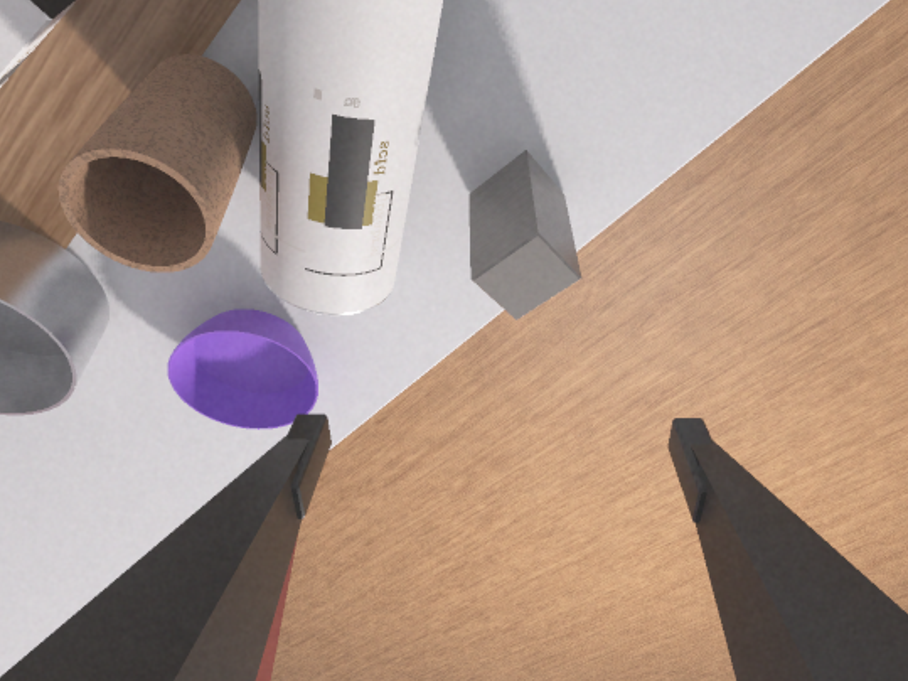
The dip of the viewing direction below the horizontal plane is 47 degrees.
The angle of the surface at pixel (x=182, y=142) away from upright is 1 degree.
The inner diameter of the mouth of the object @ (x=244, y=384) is 2.7 inches.
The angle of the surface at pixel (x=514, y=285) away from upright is 90 degrees.
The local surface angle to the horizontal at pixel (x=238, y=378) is 1 degree.
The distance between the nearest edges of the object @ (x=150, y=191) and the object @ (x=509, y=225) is 3.3 inches.
